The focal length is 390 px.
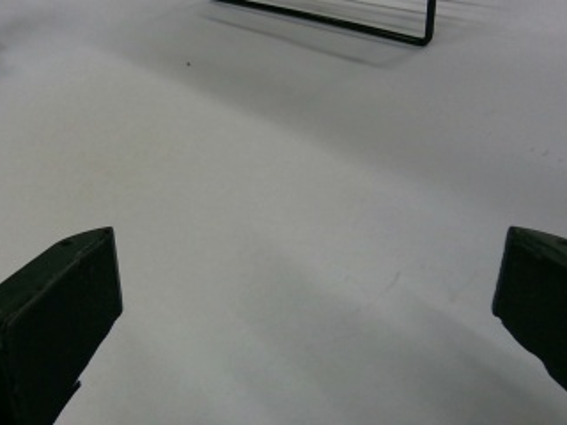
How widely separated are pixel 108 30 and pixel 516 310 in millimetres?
364

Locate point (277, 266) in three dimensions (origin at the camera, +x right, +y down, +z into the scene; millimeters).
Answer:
(-2, 21, 148)

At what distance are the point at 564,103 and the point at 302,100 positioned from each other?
11.9 centimetres

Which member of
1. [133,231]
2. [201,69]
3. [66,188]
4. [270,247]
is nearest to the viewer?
[270,247]

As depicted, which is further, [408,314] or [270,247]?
[270,247]

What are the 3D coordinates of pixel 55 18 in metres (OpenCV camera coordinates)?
(-0.230, -0.196, 0.378)

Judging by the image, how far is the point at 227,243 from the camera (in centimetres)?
16.0

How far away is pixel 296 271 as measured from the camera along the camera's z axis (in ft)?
0.48

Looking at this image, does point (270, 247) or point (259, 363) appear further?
point (270, 247)

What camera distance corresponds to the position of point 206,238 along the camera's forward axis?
16.4 centimetres

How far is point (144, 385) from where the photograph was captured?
13.0cm

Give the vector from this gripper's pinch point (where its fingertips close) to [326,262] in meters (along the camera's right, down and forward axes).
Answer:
(0.011, 0.013, 0.033)

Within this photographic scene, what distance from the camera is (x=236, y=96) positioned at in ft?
0.74

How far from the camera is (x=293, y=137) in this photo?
7.58 inches

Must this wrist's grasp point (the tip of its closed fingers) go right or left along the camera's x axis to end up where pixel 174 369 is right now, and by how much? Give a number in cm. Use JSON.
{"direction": "left", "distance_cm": 4.3}

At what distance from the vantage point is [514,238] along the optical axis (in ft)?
0.28

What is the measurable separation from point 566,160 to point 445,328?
8.6 cm

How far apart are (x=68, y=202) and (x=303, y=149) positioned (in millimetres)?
126

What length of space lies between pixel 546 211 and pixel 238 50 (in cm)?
20.3

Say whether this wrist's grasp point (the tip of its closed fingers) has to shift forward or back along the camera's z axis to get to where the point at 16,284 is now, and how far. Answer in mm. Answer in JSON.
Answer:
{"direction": "back", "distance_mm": 50}

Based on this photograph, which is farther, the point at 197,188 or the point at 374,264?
the point at 197,188

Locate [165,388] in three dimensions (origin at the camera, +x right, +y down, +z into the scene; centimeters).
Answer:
(-4.0, 5.9, 12.8)

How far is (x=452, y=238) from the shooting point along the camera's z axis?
0.14 m

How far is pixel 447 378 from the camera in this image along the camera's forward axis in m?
0.11

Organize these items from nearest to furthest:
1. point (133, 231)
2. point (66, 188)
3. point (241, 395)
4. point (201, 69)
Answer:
point (241, 395) < point (133, 231) < point (66, 188) < point (201, 69)

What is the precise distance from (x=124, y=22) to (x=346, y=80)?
0.759 ft

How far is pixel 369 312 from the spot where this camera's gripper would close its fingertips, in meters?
0.04
